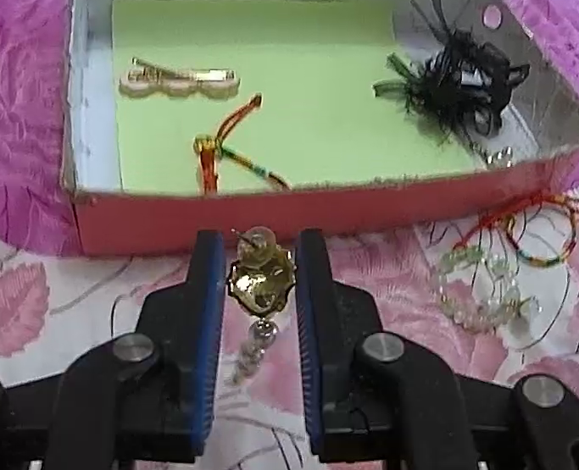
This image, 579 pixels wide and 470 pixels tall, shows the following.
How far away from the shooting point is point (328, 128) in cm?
28.4

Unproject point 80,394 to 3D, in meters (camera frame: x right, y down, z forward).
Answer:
(-0.030, 0.025, 0.071)

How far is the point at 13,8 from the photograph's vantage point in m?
0.28

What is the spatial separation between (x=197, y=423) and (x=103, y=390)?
0.01 metres

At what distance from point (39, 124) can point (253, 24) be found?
14.8 cm

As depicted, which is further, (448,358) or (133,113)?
(133,113)

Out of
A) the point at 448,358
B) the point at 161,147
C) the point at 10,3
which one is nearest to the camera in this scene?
the point at 448,358

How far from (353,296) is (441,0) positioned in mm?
312

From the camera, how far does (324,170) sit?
267mm

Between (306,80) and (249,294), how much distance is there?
205 millimetres

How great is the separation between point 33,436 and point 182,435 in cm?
2.2

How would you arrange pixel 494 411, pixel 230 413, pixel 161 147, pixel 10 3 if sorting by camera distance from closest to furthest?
pixel 494 411 < pixel 230 413 < pixel 161 147 < pixel 10 3

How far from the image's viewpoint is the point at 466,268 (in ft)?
0.83

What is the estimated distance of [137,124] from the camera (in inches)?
10.10

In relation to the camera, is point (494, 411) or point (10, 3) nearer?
point (494, 411)

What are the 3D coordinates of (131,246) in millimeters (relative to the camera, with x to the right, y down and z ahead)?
(-65, 6, 210)

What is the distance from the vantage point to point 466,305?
0.24 meters

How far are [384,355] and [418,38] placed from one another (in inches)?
12.83

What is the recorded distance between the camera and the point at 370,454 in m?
0.08

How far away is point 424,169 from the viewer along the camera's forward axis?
0.28m

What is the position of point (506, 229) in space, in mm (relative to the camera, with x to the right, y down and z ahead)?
(120, 1, 273)

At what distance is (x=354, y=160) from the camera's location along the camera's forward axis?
0.902ft

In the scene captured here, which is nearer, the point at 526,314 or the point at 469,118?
the point at 526,314
